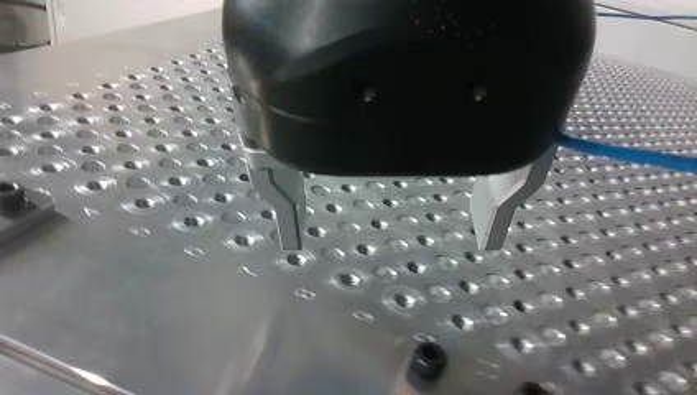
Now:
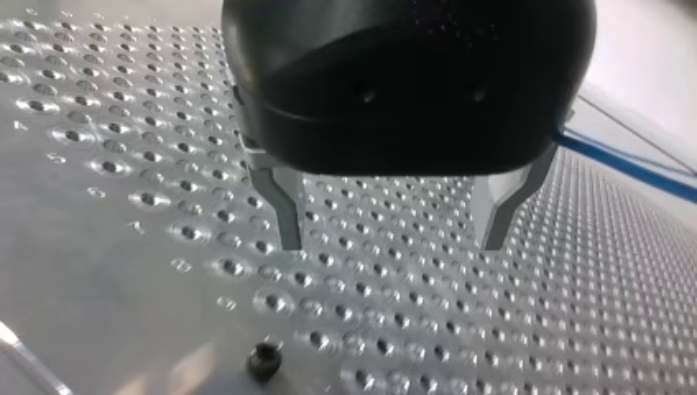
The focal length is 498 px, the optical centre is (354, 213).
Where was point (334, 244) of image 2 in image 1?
[424, 221]
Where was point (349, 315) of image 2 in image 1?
[474, 286]
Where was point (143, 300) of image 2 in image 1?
[292, 340]
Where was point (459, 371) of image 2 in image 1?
[598, 304]
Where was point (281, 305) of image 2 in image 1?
[411, 299]
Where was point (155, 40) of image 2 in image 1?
[163, 80]
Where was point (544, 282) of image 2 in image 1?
[624, 187]
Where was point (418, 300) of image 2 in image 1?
[525, 248]
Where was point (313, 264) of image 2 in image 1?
[416, 248]
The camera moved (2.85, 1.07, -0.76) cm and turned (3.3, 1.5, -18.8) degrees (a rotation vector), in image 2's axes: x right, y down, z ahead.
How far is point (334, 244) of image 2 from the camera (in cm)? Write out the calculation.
Match in image 1: (424, 221)
Lens distortion: small
Without the rotation = (424, 221) rotated by (-3.3, -1.5, 18.8) degrees = (400, 269)
Disparity in x = 400 − 334 = 66 px
Pixels from centre = 400 − 354 = 46 px
Depth = (focal length × move right − pixels from centre × move ahead) ÷ disparity = (498 × 2.85 − 46 × (-0.76)) ÷ 66 = (1419.3 − (-34.96)) ÷ 66 = 1454.26 ÷ 66 = 22.0 cm
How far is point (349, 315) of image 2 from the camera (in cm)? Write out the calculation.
Match in image 1: (474, 286)
Lens distortion: small
Without the rotation = (474, 286) rotated by (-3.3, -1.5, 18.8) degrees = (427, 348)
Disparity in x = 427 − 349 = 78 px
Pixels from centre = 427 − 354 = 73 px
Depth = (focal length × move right − pixels from centre × move ahead) ÷ disparity = (498 × 2.85 − 73 × (-0.76)) ÷ 78 = (1419.3 − (-55.48)) ÷ 78 = 1474.78 ÷ 78 = 18.9 cm
